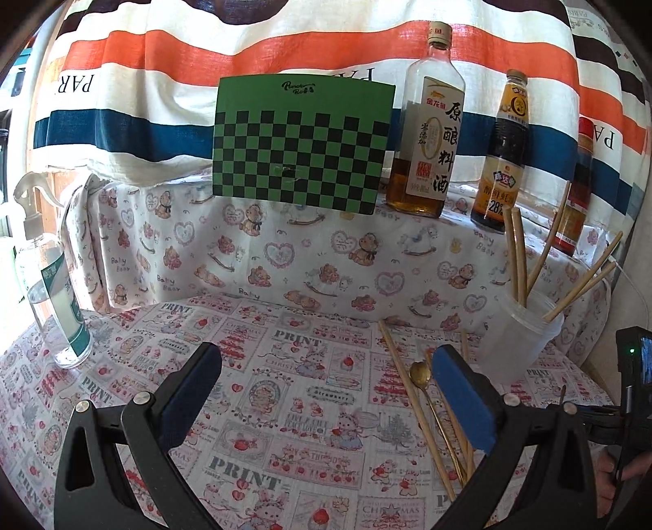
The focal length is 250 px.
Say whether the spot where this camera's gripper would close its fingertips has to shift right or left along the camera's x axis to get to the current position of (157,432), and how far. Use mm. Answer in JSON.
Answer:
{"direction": "left", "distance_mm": 51}

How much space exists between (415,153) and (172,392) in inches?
10.97

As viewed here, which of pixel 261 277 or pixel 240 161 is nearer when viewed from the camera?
pixel 240 161

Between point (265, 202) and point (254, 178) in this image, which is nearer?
point (254, 178)

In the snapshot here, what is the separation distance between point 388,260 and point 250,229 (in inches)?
6.46

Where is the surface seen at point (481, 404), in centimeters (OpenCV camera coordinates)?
(5.1, 4.3, 6.2)

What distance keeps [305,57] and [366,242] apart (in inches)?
10.66

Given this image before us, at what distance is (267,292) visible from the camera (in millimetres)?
313

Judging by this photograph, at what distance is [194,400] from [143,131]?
0.362 metres

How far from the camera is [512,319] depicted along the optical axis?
0.212 meters

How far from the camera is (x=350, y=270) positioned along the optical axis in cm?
28.6

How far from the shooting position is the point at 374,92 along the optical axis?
0.178m

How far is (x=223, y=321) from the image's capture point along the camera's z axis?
283mm

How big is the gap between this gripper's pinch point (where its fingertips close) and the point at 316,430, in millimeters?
108

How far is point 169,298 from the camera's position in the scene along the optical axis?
328 millimetres

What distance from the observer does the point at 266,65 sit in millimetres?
235

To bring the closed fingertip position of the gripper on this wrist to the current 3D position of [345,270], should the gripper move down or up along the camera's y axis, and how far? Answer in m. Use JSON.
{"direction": "up", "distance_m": 0.037}

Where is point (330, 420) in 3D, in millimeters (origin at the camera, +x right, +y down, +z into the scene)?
(5, 128, 189)

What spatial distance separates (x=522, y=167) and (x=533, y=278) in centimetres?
16.5

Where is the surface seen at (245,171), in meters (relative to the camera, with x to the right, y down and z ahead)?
(-0.080, -0.102, 0.230)

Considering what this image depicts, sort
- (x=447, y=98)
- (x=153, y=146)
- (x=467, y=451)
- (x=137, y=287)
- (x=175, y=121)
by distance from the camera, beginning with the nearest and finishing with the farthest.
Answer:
(x=467, y=451), (x=447, y=98), (x=175, y=121), (x=153, y=146), (x=137, y=287)

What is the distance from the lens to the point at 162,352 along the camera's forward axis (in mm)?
219

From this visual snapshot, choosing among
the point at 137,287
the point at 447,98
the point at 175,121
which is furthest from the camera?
the point at 137,287

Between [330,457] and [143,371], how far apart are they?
0.644 ft

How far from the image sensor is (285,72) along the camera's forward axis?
0.866ft

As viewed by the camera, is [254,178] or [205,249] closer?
[254,178]

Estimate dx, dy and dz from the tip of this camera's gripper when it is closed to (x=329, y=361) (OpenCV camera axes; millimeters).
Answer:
(5, 59, 123)
